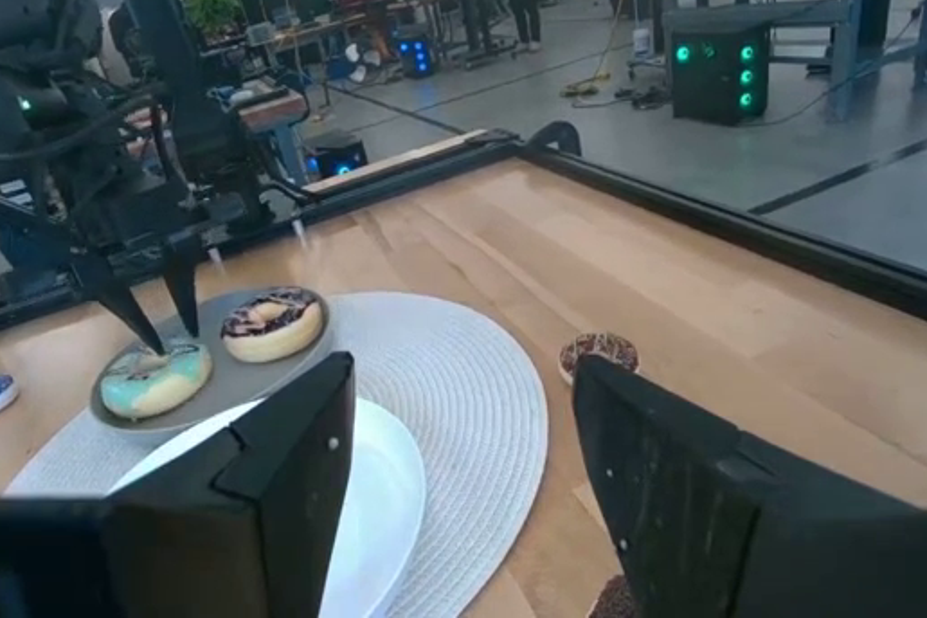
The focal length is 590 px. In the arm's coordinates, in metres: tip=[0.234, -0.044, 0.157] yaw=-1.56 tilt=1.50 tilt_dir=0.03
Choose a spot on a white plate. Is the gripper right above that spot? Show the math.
White plate: at (382, 518)
Spot straight below the gripper: below the picture
Gap right in the picture ~ -0.067 m
Gap up in the picture ~ 0.130 m
Picture right, in the arm's axes = (cos(yaw), sin(yaw)) = (cos(-1.56), sin(-1.56)) = (0.011, -1.000)
Picture up, in the arm's axes = (-sin(yaw), cos(yaw)) = (1.000, 0.011)
Move = gap right * picture right + gap up * picture up = -0.067 * (0.011, -1.000) + 0.130 * (1.000, 0.011) = (0.129, 0.068) m
New position = tip + move = (0.234, -0.044) + (0.129, 0.068) = (0.363, 0.024) m
Length of the move = sqrt(0.129**2 + 0.068**2) = 0.146 m
Lined up (within 0.02 m)? 0.146 >= 0.02, so no
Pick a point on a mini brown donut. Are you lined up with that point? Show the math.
Mini brown donut: at (274, 327)
Spot straight below the gripper: below the picture
Gap right in the picture ~ -0.152 m
Gap up in the picture ~ 0.307 m
Picture right, in the arm's axes = (cos(yaw), sin(yaw)) = (cos(-1.56), sin(-1.56)) = (0.011, -1.000)
Picture up, in the arm's axes = (-sin(yaw), cos(yaw)) = (1.000, 0.011)
Move = gap right * picture right + gap up * picture up = -0.152 * (0.011, -1.000) + 0.307 * (1.000, 0.011) = (0.305, 0.155) m
New position = tip + move = (0.234, -0.044) + (0.305, 0.155) = (0.539, 0.111) m
Length of the move = sqrt(0.305**2 + 0.155**2) = 0.342 m
Lined up (within 0.02 m)? 0.342 >= 0.02, so no
